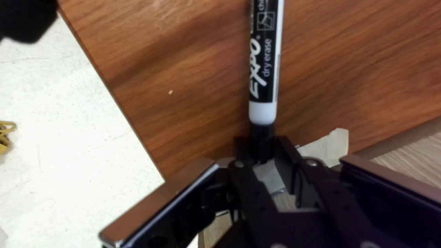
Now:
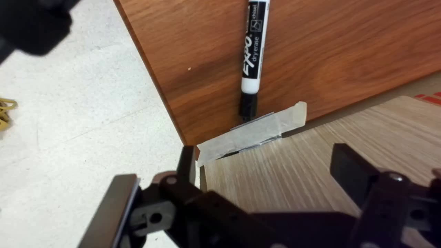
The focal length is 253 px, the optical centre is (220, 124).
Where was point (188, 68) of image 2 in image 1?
[169, 91]
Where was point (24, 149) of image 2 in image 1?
[27, 172]
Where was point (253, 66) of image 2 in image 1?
[264, 84]
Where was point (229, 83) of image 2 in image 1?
[232, 108]
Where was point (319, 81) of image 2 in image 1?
[365, 97]
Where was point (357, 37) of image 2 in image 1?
[424, 27]
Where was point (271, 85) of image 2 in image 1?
[293, 108]
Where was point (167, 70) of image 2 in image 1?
[138, 96]
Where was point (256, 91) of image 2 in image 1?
[272, 120]
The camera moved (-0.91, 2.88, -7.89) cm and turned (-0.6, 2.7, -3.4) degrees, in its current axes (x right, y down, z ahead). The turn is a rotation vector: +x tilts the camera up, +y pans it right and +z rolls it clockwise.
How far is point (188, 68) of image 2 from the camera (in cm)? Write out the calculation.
Match in image 1: (169, 91)
Lens distortion: small
Without the rotation = (169, 91) rotated by (0.6, -2.7, 3.4) degrees = (159, 85)
Shift in x = 159 - 188 = -29 px
Pixels from centre = 159 - 220 = -61 px
Depth = (focal length * move right - pixels from centre * move ahead) / shift = (253 * (-0.91) - (-61) * (-7.89)) / (-29) = (-230.23 - 481.29) / (-29) = -711.52 / (-29) = 24.5 cm
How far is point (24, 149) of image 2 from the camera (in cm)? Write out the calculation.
Match in image 1: (27, 172)
Lens distortion: small
Without the rotation = (27, 172) rotated by (0.6, -2.7, 3.4) degrees = (5, 159)
Shift in x = 5 - 24 = -19 px
Pixels from centre = 5 - 220 = -215 px
Depth = (focal length * move right - pixels from centre * move ahead) / shift = (253 * (-0.91) - (-215) * (-7.89)) / (-19) = (-230.23 - 1696.35) / (-19) = -1926.58 / (-19) = 101.4 cm
